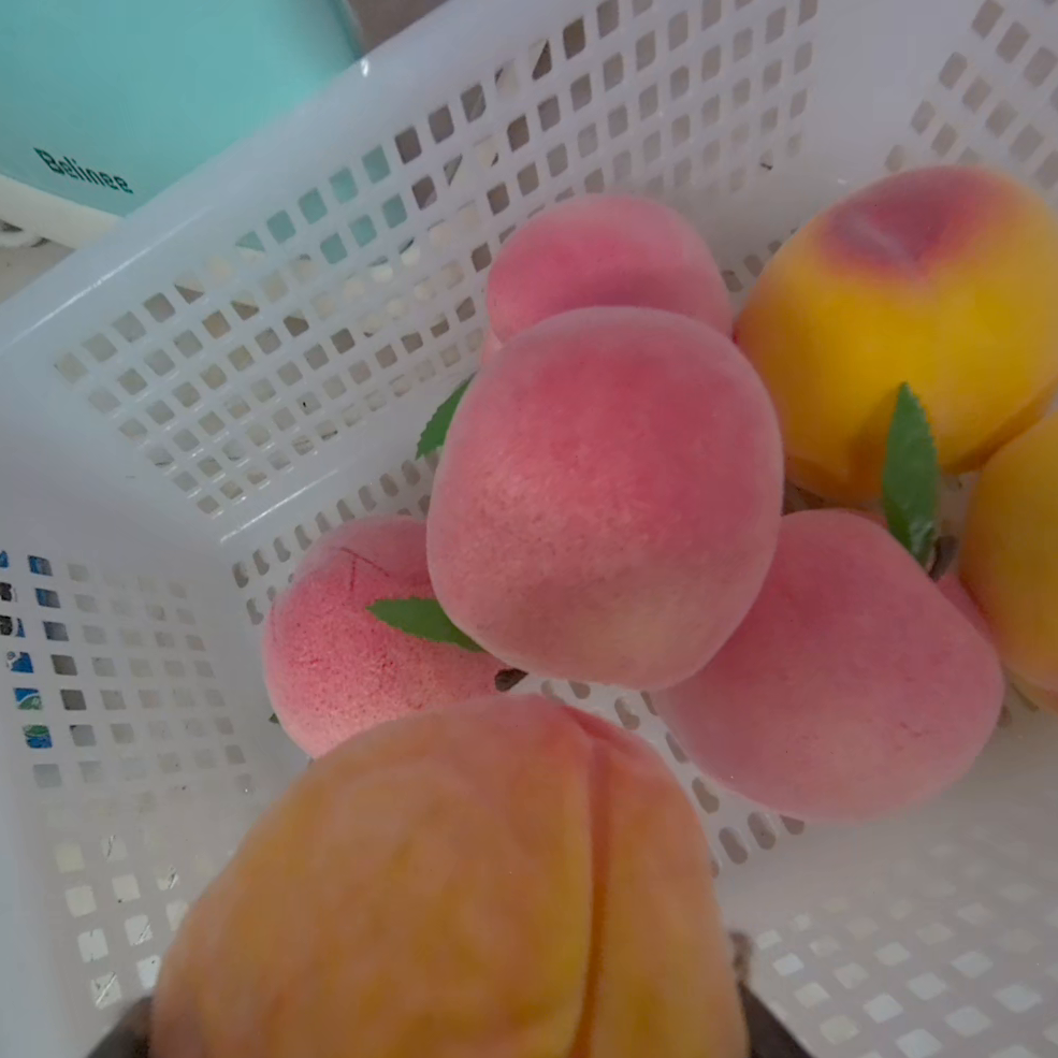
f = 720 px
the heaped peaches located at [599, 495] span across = 70 millimetres
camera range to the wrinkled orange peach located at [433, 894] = 74 millimetres
